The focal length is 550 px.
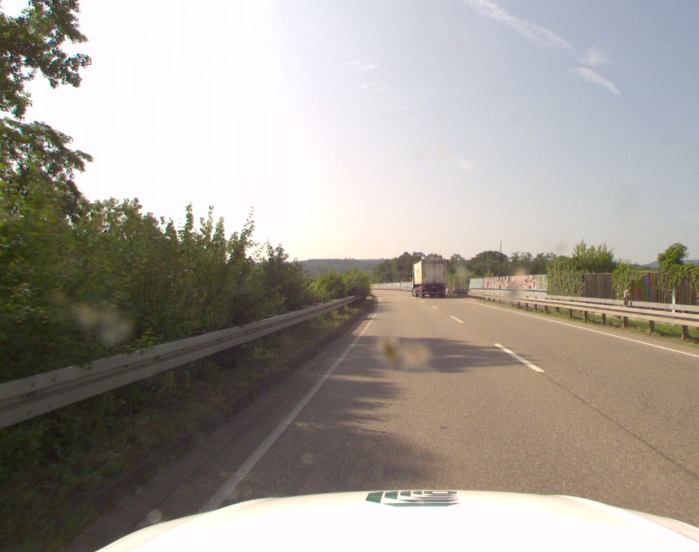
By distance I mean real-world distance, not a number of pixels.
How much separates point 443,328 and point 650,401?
1230cm

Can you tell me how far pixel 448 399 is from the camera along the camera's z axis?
729cm

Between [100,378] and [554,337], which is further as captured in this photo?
[554,337]

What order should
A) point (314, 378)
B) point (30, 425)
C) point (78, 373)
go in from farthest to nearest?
point (314, 378), point (78, 373), point (30, 425)

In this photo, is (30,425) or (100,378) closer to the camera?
(30,425)

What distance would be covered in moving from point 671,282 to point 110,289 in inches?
860

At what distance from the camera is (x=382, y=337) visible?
16.1 m

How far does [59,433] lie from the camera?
4.63m

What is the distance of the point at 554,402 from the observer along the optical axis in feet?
22.6

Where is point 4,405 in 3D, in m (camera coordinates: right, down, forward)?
(-2.30, 0.86, 4.00)

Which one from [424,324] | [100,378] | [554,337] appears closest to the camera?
[100,378]

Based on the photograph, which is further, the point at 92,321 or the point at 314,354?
the point at 314,354

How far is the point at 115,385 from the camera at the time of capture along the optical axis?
528 centimetres

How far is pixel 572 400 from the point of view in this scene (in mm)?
6940

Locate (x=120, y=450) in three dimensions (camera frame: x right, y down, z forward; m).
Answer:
(-1.87, 1.43, 4.81)

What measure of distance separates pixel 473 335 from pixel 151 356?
1180cm

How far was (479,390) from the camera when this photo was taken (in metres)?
7.71

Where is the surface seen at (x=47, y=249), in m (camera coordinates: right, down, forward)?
(-2.12, -0.18, 4.19)

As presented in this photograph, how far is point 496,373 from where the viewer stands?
9.23 meters

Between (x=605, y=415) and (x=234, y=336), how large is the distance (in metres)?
5.48

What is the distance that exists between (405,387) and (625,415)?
3163mm

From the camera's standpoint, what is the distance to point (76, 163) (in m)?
34.3

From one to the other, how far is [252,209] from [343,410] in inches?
170
